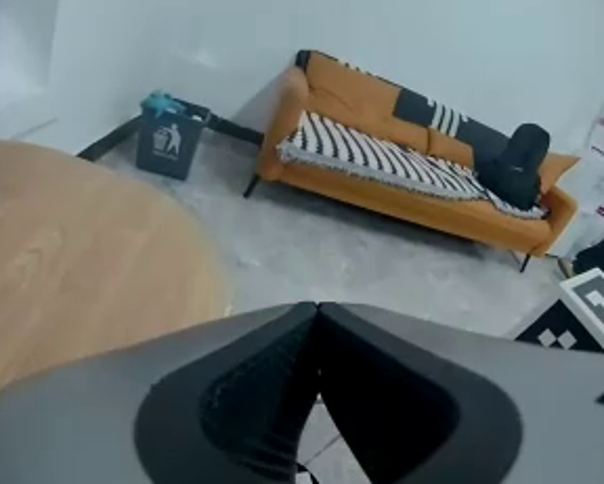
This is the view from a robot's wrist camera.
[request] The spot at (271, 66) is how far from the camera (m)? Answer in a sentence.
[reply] The distance from the camera to the spot at (271, 66) is 1.51 m.
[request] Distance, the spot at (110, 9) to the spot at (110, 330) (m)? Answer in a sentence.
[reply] The actual distance between the spot at (110, 9) and the spot at (110, 330) is close to 0.98 m.
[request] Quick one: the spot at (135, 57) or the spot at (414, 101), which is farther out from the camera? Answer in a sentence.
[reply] Between the spot at (414, 101) and the spot at (135, 57), the object deeper in the scene is the spot at (414, 101).
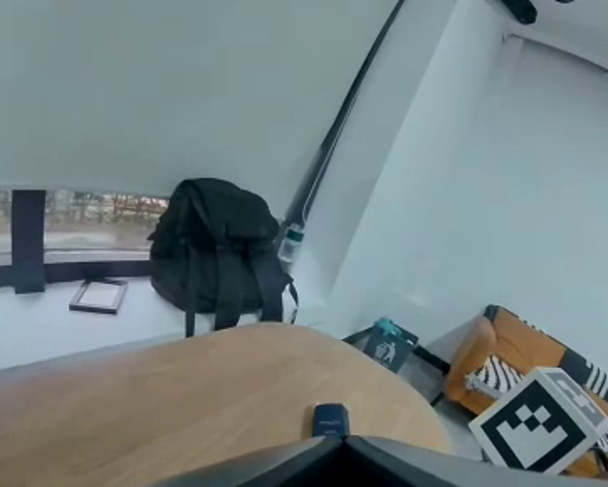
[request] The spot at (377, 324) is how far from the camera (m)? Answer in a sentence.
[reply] The distance from the camera to the spot at (377, 324) is 1.25 m.
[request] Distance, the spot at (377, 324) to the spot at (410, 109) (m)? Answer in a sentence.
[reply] The actual distance between the spot at (377, 324) and the spot at (410, 109) is close to 1.01 m.
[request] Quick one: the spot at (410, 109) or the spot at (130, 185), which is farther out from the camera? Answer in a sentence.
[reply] Between the spot at (130, 185) and the spot at (410, 109), the object deeper in the scene is the spot at (410, 109).
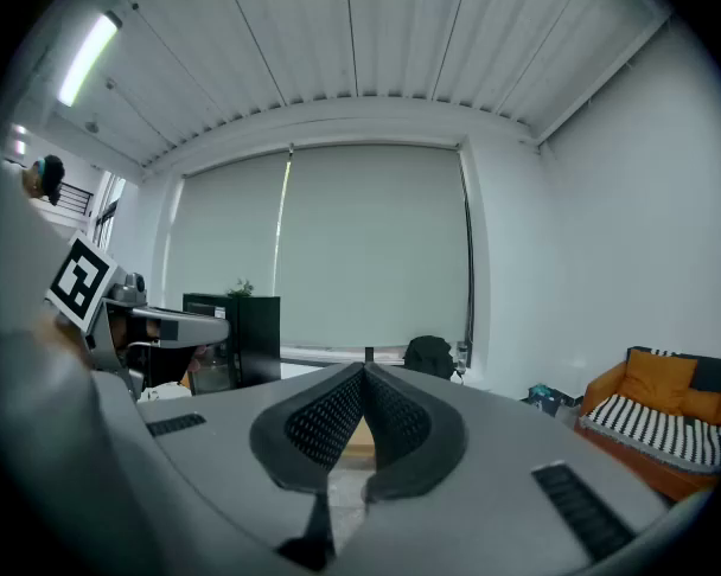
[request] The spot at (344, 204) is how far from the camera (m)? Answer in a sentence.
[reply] The distance from the camera to the spot at (344, 204) is 1.48 m.
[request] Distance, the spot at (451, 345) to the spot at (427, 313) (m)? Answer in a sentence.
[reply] The actual distance between the spot at (451, 345) and the spot at (427, 313) is close to 0.37 m.
